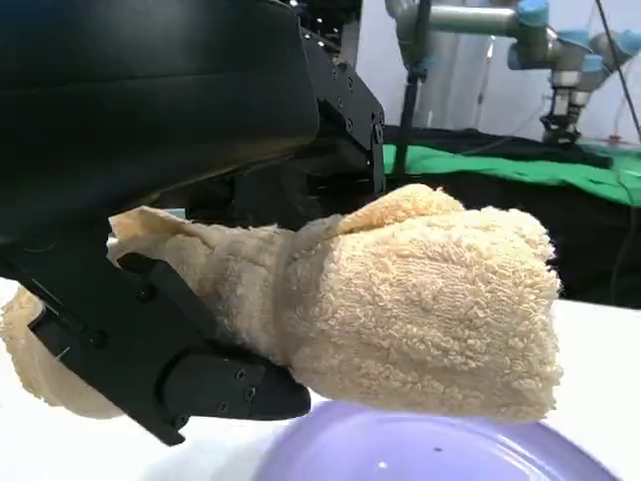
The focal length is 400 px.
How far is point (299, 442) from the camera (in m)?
0.229
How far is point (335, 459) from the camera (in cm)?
23.0
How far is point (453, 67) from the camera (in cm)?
145.7
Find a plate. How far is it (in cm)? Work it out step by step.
Position in the image: (441, 457)
Edge pixels: (273, 440), (571, 440)
Size in pixels = 571 - 273 = 298 px
Physical size ≈ 17.5 cm
Depth = focal length · physical size / size in pixels = 400 · 17.5 / 298 = 23.5 cm
